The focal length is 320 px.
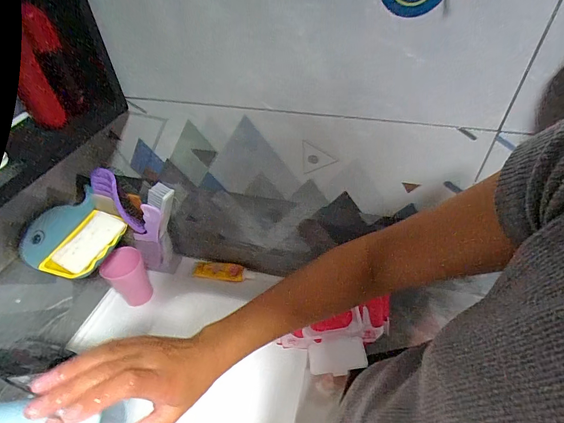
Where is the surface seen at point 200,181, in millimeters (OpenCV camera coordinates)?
(-135, -49, 533)

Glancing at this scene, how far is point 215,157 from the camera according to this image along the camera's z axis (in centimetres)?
48.7

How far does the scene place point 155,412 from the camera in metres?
0.291

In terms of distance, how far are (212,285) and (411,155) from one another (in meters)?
0.438

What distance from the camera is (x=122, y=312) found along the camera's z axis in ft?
1.962

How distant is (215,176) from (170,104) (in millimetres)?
126

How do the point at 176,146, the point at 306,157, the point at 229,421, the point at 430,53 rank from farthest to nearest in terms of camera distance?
the point at 229,421 > the point at 176,146 > the point at 306,157 > the point at 430,53

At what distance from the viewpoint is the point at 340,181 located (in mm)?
453

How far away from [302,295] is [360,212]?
0.176m

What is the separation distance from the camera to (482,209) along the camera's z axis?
0.949 feet

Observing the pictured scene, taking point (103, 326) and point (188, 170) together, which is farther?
point (103, 326)

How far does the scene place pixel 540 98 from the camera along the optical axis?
0.320 m

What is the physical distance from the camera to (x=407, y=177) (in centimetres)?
42.3

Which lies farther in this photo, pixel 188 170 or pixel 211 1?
pixel 188 170

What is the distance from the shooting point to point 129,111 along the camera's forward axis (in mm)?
469

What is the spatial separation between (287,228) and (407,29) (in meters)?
0.335

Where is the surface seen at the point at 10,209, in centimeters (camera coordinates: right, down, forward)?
(-35.9, -0.2, 42.6)

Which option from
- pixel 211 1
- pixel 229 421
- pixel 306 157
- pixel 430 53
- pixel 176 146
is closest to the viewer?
pixel 430 53

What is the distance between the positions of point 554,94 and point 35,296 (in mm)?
701

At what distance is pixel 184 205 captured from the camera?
58.7 cm

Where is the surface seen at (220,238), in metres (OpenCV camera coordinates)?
(-0.119, 0.052, 0.622)

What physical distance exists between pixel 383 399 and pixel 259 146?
1.097 feet

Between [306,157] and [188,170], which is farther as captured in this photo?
[188,170]
